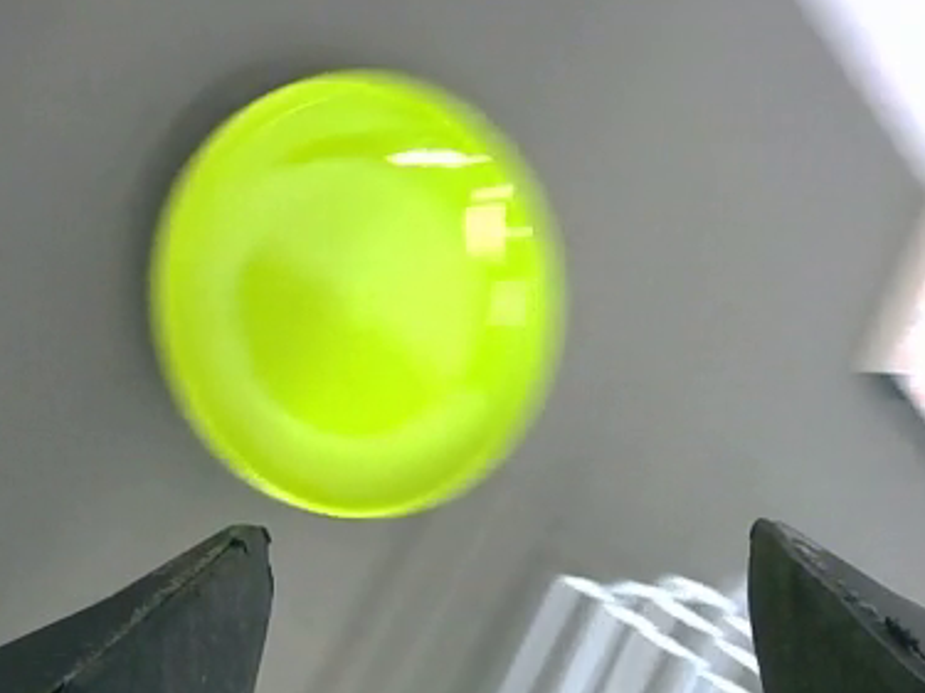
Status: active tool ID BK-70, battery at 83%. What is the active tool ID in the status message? The active tool ID is BK-70.
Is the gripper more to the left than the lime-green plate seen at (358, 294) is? No.
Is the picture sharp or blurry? Blurry
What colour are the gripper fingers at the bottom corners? The gripper fingers are dark grey to black.
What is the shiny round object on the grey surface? A plate or shallow bowl
